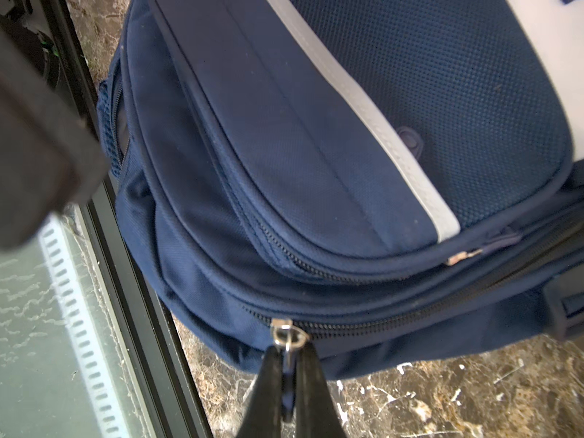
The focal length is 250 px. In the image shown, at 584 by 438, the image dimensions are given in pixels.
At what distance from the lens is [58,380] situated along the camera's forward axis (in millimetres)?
274

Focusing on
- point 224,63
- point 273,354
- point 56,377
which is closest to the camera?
point 273,354

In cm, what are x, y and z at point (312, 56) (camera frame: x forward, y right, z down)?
(10.5, 0.9, -6.4)

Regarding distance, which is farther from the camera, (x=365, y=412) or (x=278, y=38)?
(x=365, y=412)

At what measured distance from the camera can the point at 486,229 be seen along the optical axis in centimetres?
9.1

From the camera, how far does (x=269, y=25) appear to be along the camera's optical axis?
0.362ft

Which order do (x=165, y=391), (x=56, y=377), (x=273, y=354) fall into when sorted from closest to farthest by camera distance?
(x=273, y=354)
(x=165, y=391)
(x=56, y=377)

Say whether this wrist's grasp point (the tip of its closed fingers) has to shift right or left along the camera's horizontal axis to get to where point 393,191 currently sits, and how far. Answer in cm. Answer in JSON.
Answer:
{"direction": "right", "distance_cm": 3.9}

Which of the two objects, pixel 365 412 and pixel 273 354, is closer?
pixel 273 354

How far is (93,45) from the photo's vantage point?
0.811 feet

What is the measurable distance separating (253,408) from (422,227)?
0.077 meters

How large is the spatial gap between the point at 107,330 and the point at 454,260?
1.036 ft

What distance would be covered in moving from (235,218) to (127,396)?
0.270m

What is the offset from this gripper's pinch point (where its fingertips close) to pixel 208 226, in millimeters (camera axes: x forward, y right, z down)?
(14, -36, -47)

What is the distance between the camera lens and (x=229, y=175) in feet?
0.332

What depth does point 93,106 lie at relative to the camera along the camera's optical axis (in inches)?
9.79

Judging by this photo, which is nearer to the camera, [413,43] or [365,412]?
[413,43]

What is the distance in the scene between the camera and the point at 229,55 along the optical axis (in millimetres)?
107

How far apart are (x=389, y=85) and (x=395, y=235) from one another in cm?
6.0

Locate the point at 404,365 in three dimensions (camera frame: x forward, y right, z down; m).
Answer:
(0.191, 0.087, 0.106)

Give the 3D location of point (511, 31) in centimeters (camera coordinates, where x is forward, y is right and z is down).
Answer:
(10.3, 9.2, -7.3)

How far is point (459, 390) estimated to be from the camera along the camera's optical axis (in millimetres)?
183

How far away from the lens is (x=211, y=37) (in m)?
0.110

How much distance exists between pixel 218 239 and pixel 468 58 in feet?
0.410

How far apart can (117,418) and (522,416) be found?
1.188ft

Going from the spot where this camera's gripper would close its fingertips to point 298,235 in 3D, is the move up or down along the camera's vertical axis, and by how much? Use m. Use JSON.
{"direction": "up", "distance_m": 0.045}

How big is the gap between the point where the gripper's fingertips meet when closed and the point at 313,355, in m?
0.015
